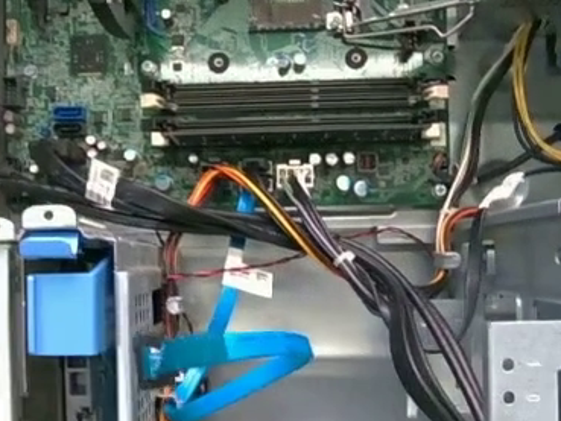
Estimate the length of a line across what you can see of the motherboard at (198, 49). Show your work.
True size: about 24.4 cm
Edges: (6, 49), (450, 49)
Apparent size = 450 - 6 = 444 px
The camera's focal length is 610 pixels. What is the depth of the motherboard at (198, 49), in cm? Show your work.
Depth = focal length * true size / apparent size = 610 * 24.4 / 444 = 33.5 cm
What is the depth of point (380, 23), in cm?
32.4
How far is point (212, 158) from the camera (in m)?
0.31
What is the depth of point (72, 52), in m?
0.33
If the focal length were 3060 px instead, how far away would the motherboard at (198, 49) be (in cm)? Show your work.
Depth = focal length * true size / apparent size = 3060 * 24.4 / 444 = 168.2 cm
